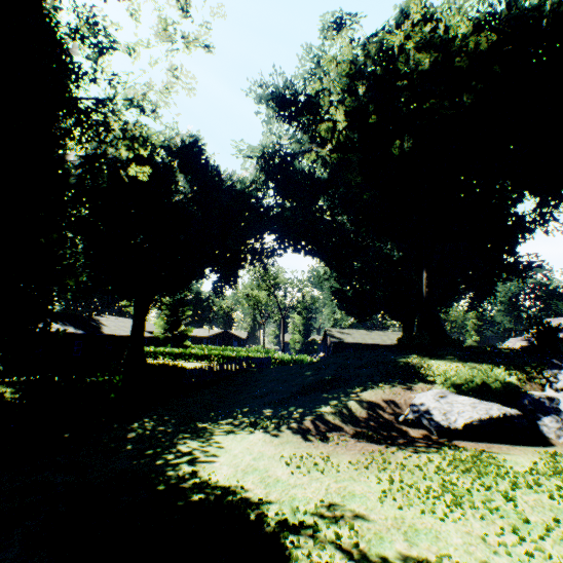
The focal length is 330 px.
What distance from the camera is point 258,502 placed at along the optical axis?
6.30 metres

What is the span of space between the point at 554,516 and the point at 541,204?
32890mm

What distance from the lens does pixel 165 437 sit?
11.7 meters

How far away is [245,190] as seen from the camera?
113ft

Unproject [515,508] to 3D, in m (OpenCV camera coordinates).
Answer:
(4.43, 4.29, 6.32)

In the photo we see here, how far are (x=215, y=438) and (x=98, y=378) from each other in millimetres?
7384

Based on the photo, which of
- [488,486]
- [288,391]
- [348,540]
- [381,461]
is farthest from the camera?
[288,391]

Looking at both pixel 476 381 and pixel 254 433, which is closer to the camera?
pixel 254 433

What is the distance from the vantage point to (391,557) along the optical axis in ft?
15.3

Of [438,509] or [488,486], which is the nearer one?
[438,509]

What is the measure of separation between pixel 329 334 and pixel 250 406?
3911 cm

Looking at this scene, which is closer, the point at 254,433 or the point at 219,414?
the point at 254,433

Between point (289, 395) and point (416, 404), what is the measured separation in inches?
254

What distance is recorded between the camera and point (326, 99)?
82.4 ft

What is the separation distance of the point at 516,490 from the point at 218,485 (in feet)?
21.3

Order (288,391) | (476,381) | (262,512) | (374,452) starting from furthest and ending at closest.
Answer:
(288,391) > (476,381) > (374,452) > (262,512)

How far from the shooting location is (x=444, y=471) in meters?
8.13

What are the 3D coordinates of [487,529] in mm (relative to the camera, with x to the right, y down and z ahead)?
(3449, 4155, 5586)

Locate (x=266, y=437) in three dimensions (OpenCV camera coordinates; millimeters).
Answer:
(-473, 4799, 10212)

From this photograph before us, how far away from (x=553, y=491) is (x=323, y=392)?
9316 mm

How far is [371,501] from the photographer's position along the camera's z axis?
6.33m

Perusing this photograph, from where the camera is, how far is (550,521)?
19.7ft

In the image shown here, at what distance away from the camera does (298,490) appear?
263 inches
